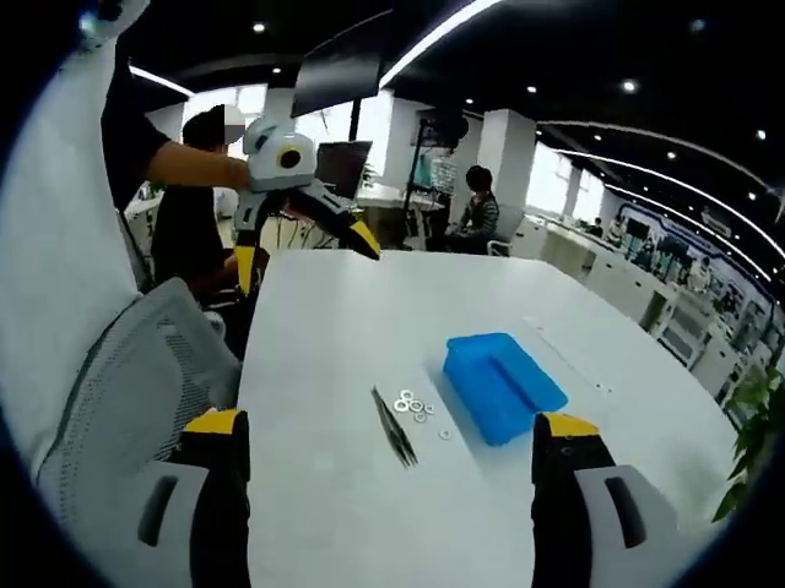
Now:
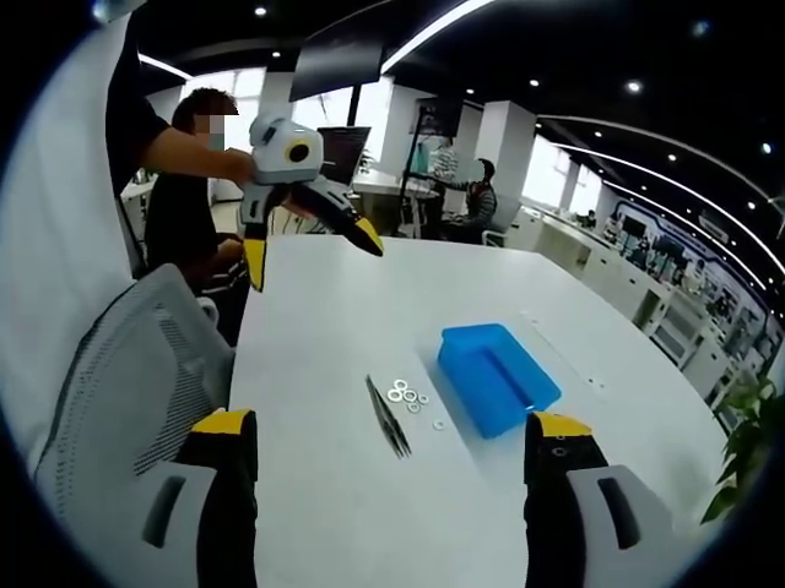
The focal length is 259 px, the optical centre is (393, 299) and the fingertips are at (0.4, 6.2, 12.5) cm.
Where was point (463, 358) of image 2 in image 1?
[468, 367]
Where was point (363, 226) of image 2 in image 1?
[359, 229]
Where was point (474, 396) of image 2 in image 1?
[480, 404]
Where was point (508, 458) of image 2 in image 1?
[514, 465]
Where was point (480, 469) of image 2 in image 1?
[485, 476]
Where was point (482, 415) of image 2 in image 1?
[489, 424]
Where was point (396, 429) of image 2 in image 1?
[402, 438]
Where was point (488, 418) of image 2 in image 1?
[495, 426]
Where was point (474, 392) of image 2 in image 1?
[480, 401]
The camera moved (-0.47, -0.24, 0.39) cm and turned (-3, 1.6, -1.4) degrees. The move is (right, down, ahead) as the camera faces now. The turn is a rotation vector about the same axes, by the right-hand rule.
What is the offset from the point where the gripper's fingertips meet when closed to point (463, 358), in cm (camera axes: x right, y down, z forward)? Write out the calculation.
Match in image 1: (468, 367)
Lens distortion: small
Corrected for the turn = (468, 367) rotated by (3, -1.6, 1.4) degrees = (458, 354)
Disparity in x = 458 - 463 = -5 px, too small to triangulate
Depth ≈ 32.3 cm
Right of the camera ≈ 9.0 cm
Down from the camera ≈ 7.7 cm
From the fingertips = (right, down, depth) - fingertips = (9.0, 7.7, 32.3) - (0.4, 6.2, 12.5) = (8.6, 1.5, 19.8) cm
Between the fingers? no
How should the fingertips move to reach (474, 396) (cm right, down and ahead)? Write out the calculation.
Match in image 1: (480, 404)
Lens distortion: small
Corrected for the turn = (480, 404) rotated by (3, -1.6, 1.4) degrees = (468, 390)
Disparity in x = 468 - 474 = -6 px, too small to triangulate
Depth ≈ 29.6 cm
Right of the camera ≈ 10.0 cm
Down from the camera ≈ 12.1 cm
From the fingertips = (right, down, depth) - fingertips = (10.0, 12.1, 29.6) - (0.4, 6.2, 12.5) = (9.6, 5.9, 17.1) cm
Between the fingers? no
